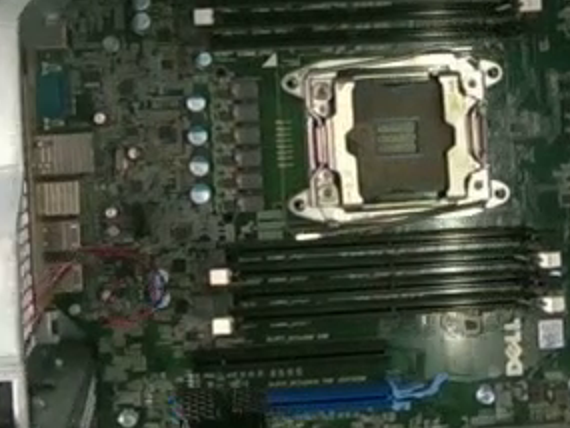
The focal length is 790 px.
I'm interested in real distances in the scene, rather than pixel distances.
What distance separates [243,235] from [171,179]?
0.137ft

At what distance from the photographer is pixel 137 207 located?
1.159 feet

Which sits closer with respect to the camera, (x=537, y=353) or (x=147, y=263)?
(x=147, y=263)

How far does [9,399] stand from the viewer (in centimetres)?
20.8

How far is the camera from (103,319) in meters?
0.358

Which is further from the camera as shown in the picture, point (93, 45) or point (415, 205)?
point (415, 205)

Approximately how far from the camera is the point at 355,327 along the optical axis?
1.238 feet

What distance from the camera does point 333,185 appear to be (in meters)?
0.365

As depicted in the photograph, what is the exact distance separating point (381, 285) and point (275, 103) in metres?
0.097

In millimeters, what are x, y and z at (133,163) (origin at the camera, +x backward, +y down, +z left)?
(-354, -23, 69)

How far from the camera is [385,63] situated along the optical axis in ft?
1.200

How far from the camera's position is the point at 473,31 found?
37.1 cm

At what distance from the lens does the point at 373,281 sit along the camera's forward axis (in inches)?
14.73

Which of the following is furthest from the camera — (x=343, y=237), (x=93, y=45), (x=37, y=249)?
(x=343, y=237)

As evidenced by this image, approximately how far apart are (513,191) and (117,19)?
0.200m

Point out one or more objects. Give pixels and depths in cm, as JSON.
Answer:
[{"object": "motherboard", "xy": [147, 157], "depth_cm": 35.5}, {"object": "bare processor socket", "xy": [405, 139], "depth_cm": 37.0}]

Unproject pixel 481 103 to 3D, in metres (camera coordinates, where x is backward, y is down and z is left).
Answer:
(-0.372, -0.052, -0.089)

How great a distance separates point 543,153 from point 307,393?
15.6 centimetres
